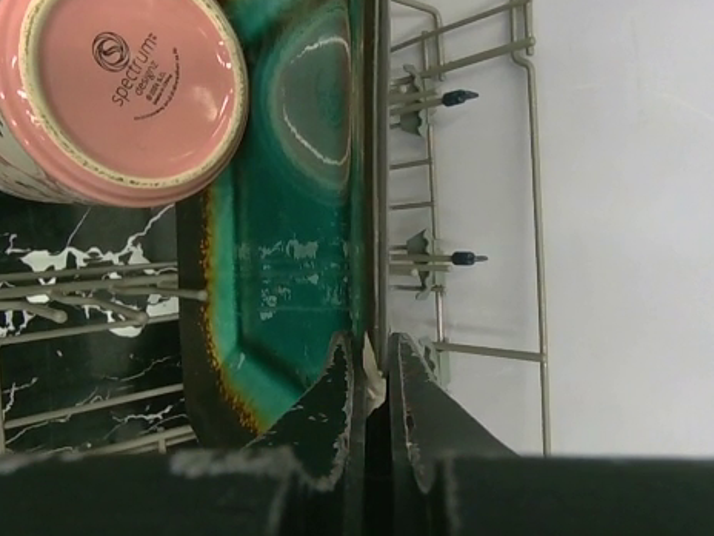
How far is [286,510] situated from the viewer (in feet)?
0.12

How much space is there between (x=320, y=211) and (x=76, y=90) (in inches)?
3.48

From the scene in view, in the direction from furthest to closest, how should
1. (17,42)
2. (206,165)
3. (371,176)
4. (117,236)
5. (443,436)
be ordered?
(117,236)
(206,165)
(17,42)
(371,176)
(443,436)

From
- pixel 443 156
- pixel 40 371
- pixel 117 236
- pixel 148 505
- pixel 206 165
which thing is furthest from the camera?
pixel 443 156

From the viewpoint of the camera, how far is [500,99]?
1.202ft

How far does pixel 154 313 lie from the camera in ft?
1.20

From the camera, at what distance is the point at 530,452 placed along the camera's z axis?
0.40 metres

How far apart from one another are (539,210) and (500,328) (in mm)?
83

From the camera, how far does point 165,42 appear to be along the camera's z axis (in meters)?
0.21

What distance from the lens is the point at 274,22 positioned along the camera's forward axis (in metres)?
0.19

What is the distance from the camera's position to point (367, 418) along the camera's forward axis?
0.304ft

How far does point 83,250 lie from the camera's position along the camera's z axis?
1.116 ft

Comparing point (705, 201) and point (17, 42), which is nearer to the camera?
point (17, 42)

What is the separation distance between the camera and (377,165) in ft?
0.37

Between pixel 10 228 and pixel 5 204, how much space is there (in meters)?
0.01

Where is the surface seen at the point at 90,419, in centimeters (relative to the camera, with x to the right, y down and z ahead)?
(-14.8, 8.4, 34.1)

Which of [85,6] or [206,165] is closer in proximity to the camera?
[85,6]

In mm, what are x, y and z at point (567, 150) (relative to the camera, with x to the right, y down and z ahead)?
(121, -68, 341)

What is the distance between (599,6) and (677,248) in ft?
0.44

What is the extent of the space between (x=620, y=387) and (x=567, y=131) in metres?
0.15

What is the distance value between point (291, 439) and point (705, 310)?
0.29 meters

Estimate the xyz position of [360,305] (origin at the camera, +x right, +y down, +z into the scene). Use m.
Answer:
(0.001, 0.008, 0.122)

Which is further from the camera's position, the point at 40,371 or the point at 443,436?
the point at 40,371
